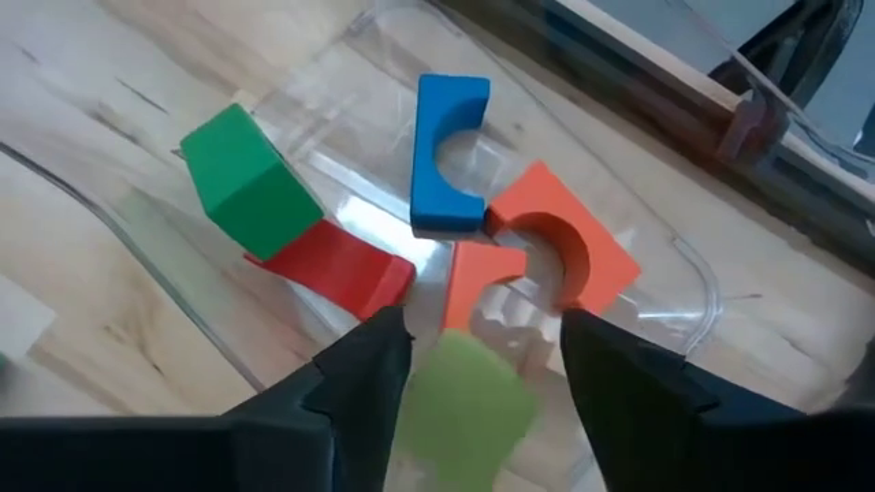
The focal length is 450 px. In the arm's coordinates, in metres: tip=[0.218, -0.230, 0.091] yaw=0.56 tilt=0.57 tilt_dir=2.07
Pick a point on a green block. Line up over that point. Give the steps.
Green block: at (260, 204)
Where the gripper would land: (466, 329)
Error right in the image ≈ -0.074 m
Error up in the image ≈ 0.043 m
Image right, in the arm's axes = (cos(yaw), sin(yaw)) = (cos(0.56), sin(0.56)) = (0.847, 0.531)
Image up, in the arm's axes = (-sin(yaw), cos(yaw)) = (-0.531, 0.847)
Move = error right × image right + error up × image up = -0.074 × (0.847, 0.531) + 0.043 × (-0.531, 0.847) = (-0.086, -0.003) m
New position = tip + move = (0.218, -0.230) + (-0.086, -0.003) = (0.132, -0.233) m
Length of the move = √((-0.086)² + (-0.003)²) = 0.086 m
Lined up already (within 0.02 m)? 0.086 ≥ 0.02, so no
